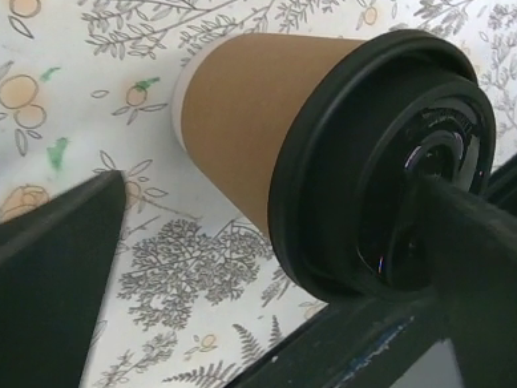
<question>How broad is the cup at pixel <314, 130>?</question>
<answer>10.0 centimetres</answer>
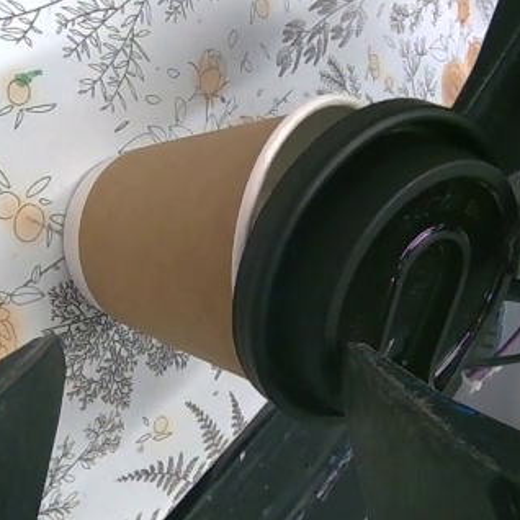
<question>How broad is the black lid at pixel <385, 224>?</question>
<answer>8.3 centimetres</answer>
